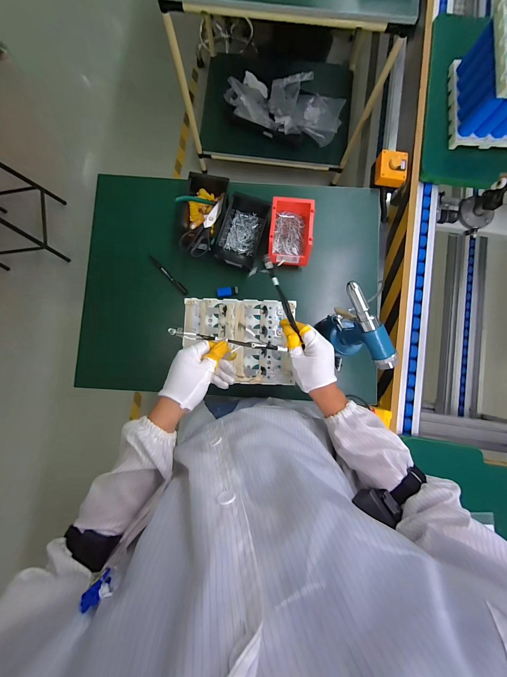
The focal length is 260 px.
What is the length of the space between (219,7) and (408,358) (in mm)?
1298

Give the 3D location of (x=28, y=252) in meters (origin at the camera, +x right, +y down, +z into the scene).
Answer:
(-1.414, -0.541, 1.625)

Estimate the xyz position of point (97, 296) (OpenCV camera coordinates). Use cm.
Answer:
(-44.1, -11.9, 72.8)

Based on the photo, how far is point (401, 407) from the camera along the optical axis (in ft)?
2.264

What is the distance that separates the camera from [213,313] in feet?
1.824

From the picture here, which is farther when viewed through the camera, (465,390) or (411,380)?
(465,390)

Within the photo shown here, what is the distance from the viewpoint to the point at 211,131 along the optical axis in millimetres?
1481

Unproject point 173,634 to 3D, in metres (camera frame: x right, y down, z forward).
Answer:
(-0.054, 0.198, 0.173)

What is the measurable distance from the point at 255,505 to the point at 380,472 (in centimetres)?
22.2

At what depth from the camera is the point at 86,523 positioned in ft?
1.088

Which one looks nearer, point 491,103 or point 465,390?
point 491,103

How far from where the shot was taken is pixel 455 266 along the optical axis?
3.999 ft

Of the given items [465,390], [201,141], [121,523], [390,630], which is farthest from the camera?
[201,141]

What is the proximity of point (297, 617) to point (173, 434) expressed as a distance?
260 millimetres

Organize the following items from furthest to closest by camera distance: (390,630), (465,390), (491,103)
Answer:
(465,390), (491,103), (390,630)

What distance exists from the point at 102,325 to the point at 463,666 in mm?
844

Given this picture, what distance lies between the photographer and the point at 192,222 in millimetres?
716

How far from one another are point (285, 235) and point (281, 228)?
23mm

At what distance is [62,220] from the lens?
5.098 feet

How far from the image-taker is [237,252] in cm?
72.3

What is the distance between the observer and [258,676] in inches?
5.80

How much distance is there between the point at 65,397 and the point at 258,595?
5.181 feet

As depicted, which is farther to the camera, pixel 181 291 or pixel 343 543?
pixel 181 291
